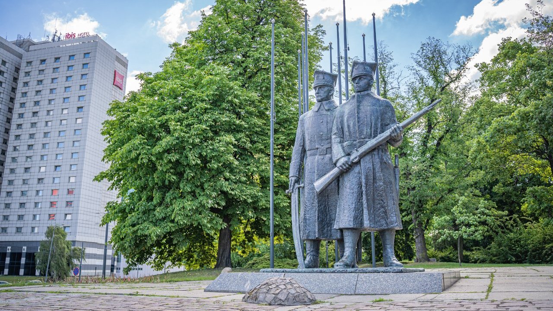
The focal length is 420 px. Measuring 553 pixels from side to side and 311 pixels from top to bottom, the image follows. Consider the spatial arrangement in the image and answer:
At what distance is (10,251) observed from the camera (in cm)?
5022

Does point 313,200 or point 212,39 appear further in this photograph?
point 212,39

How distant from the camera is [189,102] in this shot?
17172mm

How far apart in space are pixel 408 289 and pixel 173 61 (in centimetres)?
1619

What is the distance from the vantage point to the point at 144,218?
15.4 m

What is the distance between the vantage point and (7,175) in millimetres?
53938

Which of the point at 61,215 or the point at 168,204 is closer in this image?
the point at 168,204

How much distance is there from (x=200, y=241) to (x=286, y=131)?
6.12 meters

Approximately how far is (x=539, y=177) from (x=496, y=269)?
17.1 metres

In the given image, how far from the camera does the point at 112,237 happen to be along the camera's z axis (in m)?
16.5

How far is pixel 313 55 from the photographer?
21.3 metres

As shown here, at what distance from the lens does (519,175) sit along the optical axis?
2488 cm

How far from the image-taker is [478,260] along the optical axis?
89.5 feet

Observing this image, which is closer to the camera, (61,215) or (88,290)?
(88,290)

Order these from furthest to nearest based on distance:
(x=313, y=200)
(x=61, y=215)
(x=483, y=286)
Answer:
(x=61, y=215) → (x=313, y=200) → (x=483, y=286)

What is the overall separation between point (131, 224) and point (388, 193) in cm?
1135

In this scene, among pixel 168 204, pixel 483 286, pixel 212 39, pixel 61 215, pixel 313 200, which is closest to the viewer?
pixel 483 286

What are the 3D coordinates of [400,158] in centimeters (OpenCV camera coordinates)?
(697, 18, 2369)

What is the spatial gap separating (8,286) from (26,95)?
5388cm

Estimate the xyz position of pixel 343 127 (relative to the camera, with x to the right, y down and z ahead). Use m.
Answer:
(1.22, -0.52, 7.66)

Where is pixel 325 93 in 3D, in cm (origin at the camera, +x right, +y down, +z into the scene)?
(97, -122, 827)

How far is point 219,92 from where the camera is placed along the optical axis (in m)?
17.4

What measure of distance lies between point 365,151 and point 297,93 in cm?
1346
